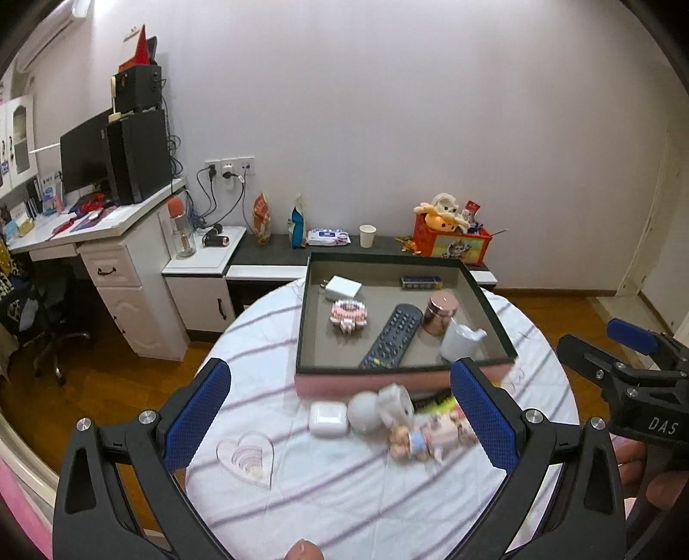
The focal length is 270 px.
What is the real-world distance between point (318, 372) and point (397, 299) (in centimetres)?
22.2

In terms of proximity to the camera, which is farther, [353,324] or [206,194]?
[206,194]

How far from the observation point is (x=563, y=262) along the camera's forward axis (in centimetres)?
146.6

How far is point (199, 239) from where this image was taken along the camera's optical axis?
1135mm

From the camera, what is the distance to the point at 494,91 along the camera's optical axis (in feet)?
2.795

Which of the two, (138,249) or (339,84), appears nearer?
(138,249)

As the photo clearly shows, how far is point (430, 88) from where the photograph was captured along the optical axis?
884 mm

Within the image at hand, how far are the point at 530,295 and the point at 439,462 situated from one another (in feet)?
6.438

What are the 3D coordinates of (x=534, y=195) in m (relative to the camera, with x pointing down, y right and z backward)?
(-0.514, 1.141, -1.173)

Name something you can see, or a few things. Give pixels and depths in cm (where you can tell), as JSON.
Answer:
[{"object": "black remote control", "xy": [392, 337], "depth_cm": 35.8}, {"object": "white earbud case", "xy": [328, 418], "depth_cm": 26.0}, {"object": "clear heart-shaped dish", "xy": [246, 455]}, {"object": "striped tablecloth", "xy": [345, 495], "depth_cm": 20.2}, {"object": "white charger plug", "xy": [342, 286], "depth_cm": 42.9}, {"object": "dark-rimmed tray", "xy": [465, 303], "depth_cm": 43.2}]

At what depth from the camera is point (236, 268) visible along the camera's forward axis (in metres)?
1.042

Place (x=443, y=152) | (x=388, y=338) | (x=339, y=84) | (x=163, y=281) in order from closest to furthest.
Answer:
1. (x=388, y=338)
2. (x=339, y=84)
3. (x=163, y=281)
4. (x=443, y=152)

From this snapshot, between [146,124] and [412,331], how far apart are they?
1.177 metres

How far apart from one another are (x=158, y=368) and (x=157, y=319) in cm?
33.1

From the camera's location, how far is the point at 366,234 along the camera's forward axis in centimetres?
117.1

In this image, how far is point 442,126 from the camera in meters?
0.994

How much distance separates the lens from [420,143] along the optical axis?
1.050 meters

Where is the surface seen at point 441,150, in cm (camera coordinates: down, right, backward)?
(-62.5, 48.4, -106.4)
